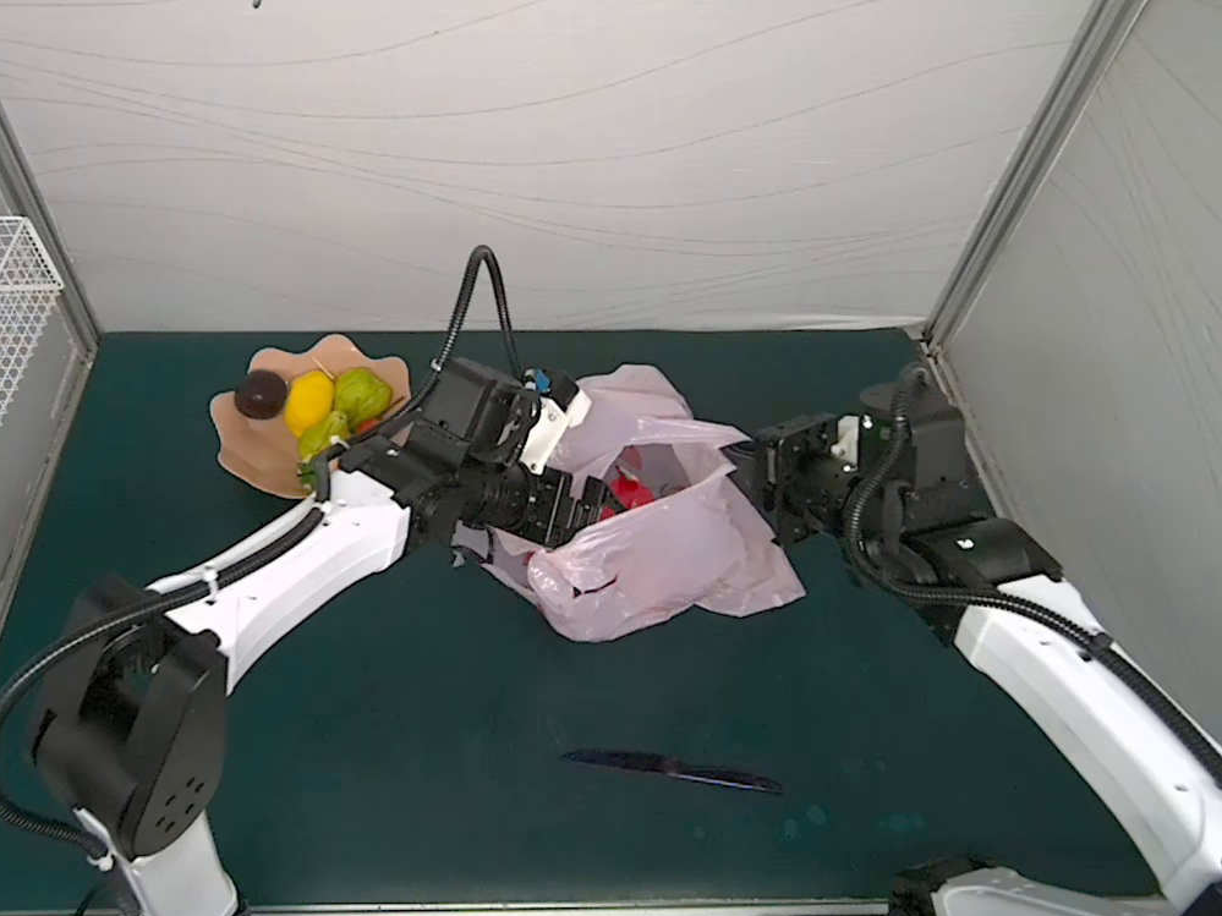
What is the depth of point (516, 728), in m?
0.897
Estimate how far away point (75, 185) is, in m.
1.080
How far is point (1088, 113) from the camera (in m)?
0.991
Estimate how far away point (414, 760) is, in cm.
90.1
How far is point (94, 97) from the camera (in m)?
0.997
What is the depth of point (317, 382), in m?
1.118
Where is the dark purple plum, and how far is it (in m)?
(258, 395), 1.078 m
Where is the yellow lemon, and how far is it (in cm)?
(310, 394), 110.6 cm
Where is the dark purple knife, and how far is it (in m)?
(624, 760), 0.872 m
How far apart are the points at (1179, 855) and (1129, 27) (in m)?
0.848
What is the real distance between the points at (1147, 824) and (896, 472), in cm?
23.6
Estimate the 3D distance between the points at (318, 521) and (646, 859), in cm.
48.1
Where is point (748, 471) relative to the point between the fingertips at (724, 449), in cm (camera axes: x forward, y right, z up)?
-7.4, -0.1, -1.6
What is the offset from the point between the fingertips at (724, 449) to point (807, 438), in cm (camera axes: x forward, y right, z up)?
-9.6, 4.1, 1.2
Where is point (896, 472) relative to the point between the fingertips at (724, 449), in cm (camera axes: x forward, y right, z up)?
-20.5, 6.1, -0.8
